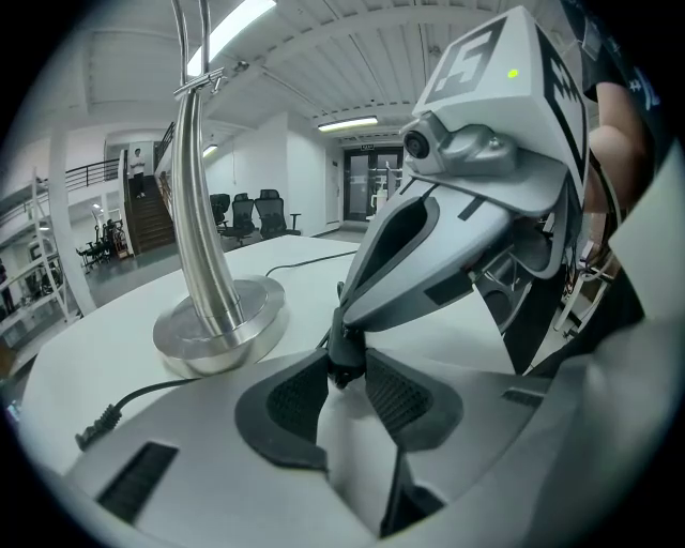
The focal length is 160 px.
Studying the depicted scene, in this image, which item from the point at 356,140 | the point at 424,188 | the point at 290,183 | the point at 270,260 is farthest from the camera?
the point at 356,140

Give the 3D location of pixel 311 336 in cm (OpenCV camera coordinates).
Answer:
(-3.3, 6.7, 15.7)

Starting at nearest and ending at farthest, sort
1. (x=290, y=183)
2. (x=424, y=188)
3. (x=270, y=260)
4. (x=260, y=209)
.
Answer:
(x=424, y=188) < (x=270, y=260) < (x=260, y=209) < (x=290, y=183)

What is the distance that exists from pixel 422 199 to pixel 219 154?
18.219 feet

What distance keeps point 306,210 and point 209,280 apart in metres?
3.834

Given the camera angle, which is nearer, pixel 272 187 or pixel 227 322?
pixel 227 322

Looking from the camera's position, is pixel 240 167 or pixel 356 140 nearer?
pixel 240 167

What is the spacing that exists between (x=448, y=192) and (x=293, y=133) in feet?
12.725

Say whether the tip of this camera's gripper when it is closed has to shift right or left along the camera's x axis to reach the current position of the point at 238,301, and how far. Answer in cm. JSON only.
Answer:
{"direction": "left", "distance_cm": 11.5}

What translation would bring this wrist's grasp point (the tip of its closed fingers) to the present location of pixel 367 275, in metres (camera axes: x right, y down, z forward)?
(0.010, -0.050, 0.011)

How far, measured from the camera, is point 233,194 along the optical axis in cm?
346.9

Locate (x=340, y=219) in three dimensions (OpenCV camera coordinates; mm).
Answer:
(-102, -1721, 5212)

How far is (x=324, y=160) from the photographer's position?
3.712 meters

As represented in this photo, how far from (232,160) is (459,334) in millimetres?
5054

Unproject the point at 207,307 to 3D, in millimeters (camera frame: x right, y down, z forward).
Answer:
(-123, 33, 118)

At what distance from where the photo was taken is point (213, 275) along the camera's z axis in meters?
0.120

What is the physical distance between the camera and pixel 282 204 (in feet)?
8.456

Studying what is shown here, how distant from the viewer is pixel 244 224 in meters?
2.836

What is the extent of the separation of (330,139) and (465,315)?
16.636 ft

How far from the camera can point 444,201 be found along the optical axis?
9.2cm

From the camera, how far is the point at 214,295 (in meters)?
0.121

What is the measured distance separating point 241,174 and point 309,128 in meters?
1.948

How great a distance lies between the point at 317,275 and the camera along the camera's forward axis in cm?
28.6

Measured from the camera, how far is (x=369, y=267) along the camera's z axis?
4.78 inches

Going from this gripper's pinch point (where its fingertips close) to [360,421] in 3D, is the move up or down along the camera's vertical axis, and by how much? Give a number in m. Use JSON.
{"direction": "down", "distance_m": 0.048}

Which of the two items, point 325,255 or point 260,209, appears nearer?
point 325,255

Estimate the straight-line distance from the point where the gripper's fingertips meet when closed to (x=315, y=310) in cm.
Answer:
9.7
